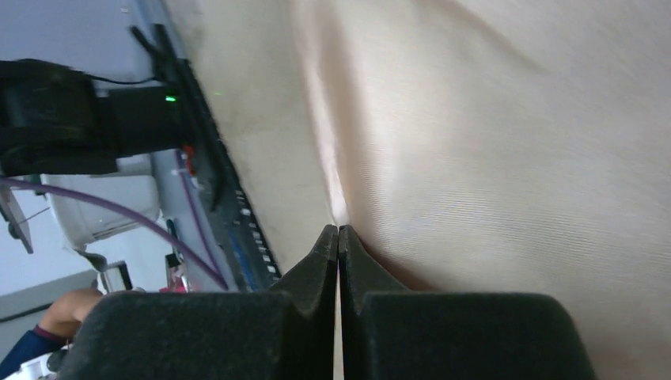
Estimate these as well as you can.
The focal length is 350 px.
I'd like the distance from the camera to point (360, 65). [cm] Roughly 12.3 cm.
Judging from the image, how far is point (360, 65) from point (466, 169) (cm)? Roughly 5.6 cm in a straight line.
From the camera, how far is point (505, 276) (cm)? Roughly 9.3 cm from the viewpoint.
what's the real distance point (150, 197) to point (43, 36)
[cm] Looks like 29.8 cm.
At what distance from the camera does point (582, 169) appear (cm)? Its depth is about 7.1 cm.
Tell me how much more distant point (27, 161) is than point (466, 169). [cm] It's 16.2 cm farther away.
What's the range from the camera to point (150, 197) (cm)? It's about 66.7 cm away.
